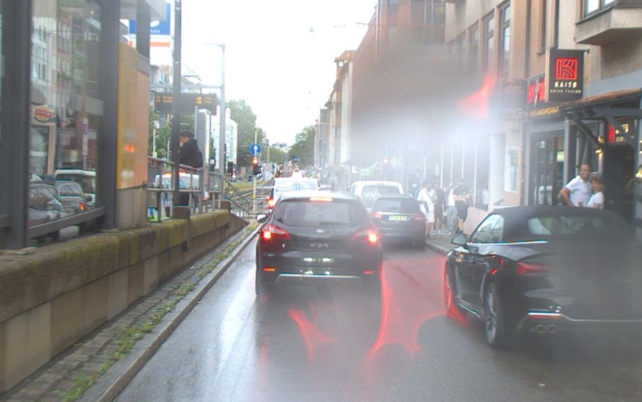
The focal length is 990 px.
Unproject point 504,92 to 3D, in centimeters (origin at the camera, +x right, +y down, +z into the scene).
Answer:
(448, -252, 2418)

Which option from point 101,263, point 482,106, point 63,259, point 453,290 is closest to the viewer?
point 63,259

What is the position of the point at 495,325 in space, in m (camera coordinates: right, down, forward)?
(1.75, 1.19, 9.95)

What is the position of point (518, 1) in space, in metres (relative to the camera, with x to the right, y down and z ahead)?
(5.23, -5.02, 26.18)

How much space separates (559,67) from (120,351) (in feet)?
43.0

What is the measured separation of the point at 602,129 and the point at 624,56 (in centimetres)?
166

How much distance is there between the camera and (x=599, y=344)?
9.15 meters

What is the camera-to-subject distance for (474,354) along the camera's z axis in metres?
9.64

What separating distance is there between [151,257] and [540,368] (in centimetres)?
511

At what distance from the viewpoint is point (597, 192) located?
17.0 metres

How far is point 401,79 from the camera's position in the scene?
7084cm

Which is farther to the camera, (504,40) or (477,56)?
(477,56)

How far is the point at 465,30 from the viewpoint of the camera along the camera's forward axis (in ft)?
114

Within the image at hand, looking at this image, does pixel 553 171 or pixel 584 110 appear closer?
pixel 584 110

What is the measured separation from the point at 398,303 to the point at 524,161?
12.3 metres

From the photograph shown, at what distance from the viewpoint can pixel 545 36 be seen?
23213 mm

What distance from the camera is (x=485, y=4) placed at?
3099 cm

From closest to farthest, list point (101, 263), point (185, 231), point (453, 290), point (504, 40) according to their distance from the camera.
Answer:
point (101, 263)
point (453, 290)
point (185, 231)
point (504, 40)

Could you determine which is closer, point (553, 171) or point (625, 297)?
point (625, 297)

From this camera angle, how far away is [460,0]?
36.0 m

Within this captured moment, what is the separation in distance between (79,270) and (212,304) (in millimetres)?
4991

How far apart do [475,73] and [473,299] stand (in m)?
23.0

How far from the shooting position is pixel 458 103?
3670 centimetres
